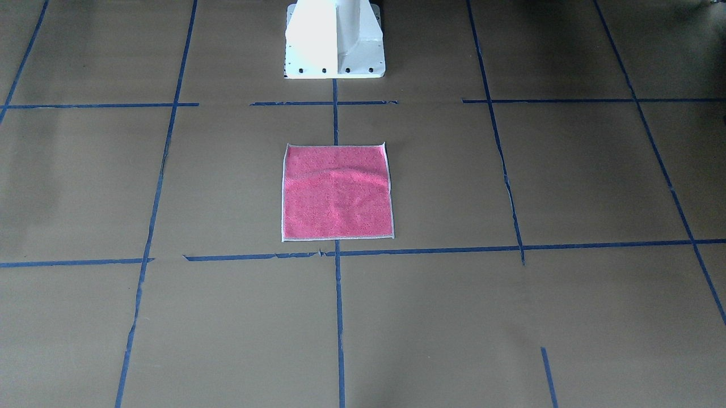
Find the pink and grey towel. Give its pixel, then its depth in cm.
(329, 192), 88.8 cm
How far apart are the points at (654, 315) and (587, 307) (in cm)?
13.9
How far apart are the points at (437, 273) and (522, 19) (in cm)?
81.9
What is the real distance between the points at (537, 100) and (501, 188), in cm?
29.3
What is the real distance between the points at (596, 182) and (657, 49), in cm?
53.0
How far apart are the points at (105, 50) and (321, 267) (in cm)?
82.3
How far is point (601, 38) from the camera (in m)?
1.132
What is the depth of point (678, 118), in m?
1.027
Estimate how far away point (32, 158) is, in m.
0.890
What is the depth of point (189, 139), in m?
0.931
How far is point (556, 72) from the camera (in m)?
1.069
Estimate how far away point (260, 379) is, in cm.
72.8
